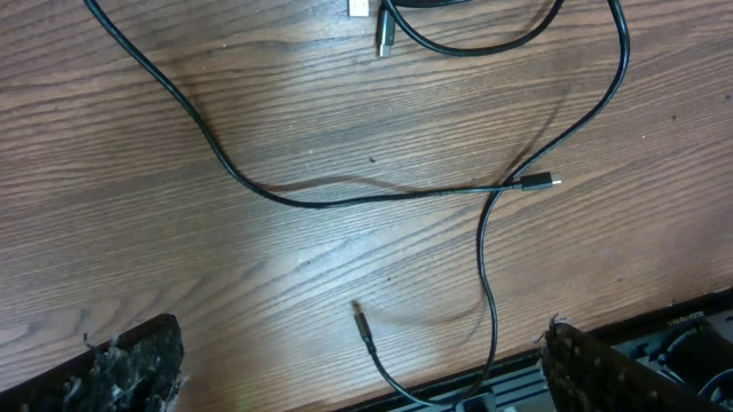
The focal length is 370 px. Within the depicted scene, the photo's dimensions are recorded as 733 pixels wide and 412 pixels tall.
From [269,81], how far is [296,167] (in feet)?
0.20

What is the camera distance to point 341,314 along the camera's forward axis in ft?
1.13

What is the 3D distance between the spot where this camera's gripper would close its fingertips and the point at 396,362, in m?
0.32

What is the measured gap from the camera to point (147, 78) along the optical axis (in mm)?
231

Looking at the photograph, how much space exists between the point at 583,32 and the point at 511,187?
0.409 feet

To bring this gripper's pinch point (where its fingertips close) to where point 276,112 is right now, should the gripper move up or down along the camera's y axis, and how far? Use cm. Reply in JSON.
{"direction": "up", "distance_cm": 9.8}

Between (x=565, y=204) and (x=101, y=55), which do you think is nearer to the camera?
(x=101, y=55)

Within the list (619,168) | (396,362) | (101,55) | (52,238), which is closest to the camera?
(101,55)

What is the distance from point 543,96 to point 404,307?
21.8 cm

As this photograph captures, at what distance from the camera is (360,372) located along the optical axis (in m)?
0.38

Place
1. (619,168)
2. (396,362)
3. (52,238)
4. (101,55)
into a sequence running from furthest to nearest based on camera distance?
(396,362), (619,168), (52,238), (101,55)

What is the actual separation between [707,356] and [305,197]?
1.422 ft

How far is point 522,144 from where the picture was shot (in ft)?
0.99

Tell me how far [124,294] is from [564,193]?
380mm

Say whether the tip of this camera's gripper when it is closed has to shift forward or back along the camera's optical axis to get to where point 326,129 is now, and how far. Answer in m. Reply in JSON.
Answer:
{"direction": "forward", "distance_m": 0.171}

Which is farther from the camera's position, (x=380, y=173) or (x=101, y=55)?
(x=380, y=173)

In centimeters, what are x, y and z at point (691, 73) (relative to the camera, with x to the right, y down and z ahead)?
(26.5, -10.9, 30.3)

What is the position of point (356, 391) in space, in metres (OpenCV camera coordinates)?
(-0.012, 0.198, 0.396)

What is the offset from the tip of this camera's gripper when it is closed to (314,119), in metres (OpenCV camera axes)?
(-0.037, -0.095, 0.166)

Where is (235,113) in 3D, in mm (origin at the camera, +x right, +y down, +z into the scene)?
(-89, -62, 249)

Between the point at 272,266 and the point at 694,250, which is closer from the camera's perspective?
the point at 272,266

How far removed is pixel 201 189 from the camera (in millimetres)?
267

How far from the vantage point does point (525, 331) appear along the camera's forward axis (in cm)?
40.4

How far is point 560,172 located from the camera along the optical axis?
321 mm

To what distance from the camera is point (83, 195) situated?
0.25 m

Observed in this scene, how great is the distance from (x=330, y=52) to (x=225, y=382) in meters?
0.31

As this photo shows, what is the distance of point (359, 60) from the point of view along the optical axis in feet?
0.82
